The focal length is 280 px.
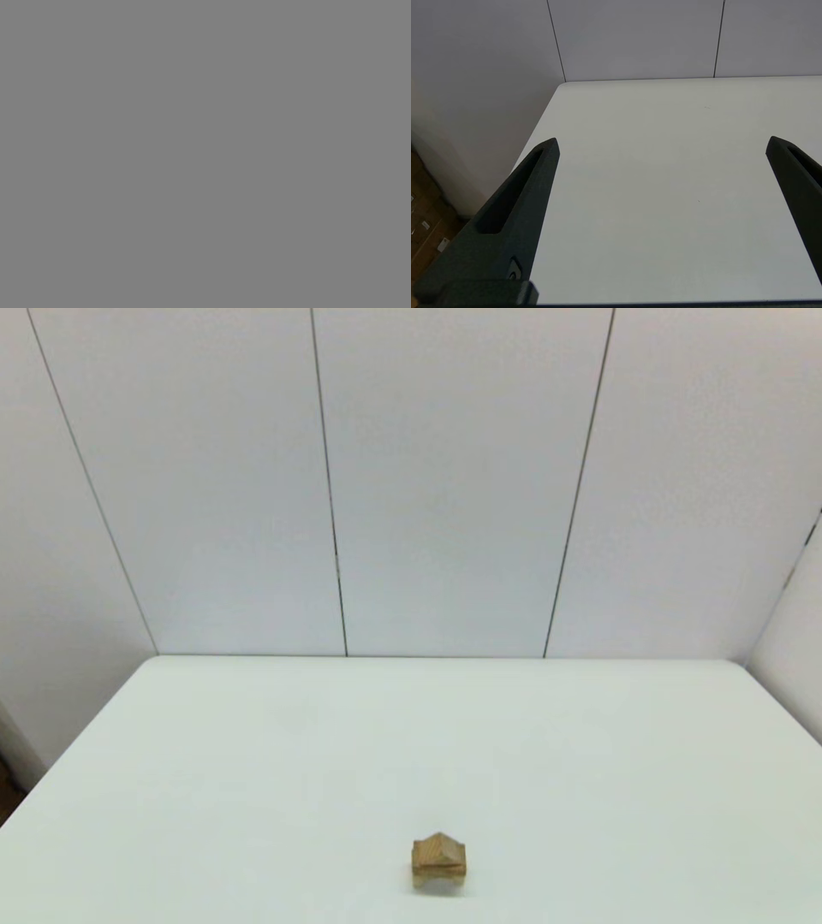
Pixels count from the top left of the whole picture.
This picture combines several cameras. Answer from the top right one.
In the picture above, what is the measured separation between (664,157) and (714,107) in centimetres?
20.7

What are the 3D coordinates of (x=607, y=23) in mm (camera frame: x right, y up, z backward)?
(-19, 306, -657)

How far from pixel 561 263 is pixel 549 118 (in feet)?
1.149

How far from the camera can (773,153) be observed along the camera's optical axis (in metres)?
0.113

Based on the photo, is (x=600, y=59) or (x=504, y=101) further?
(x=504, y=101)

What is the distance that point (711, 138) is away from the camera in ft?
1.694

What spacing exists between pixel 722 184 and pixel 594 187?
0.670 ft

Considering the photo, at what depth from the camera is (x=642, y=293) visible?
1.013 feet

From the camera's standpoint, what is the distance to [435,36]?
72.8cm

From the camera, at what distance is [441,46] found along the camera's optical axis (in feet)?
2.441

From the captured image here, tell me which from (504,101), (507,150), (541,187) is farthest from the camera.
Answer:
(507,150)

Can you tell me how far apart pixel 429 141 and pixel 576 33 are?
0.655m

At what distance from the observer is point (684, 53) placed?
26.86 inches

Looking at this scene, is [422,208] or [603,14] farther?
[422,208]

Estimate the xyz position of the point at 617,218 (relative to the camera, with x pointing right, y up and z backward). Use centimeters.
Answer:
(0.2, -9.2, -39.3)

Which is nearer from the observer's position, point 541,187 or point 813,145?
point 541,187

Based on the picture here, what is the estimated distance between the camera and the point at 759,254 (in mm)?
328

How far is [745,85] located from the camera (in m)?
0.672

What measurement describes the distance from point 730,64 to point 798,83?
0.177m

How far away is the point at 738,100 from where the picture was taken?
61.6 centimetres

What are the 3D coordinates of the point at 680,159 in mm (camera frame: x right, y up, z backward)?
(114, -10, -478)

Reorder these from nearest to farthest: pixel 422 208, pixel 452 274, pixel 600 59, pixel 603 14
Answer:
pixel 452 274 → pixel 603 14 → pixel 600 59 → pixel 422 208

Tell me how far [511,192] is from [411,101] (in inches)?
39.11
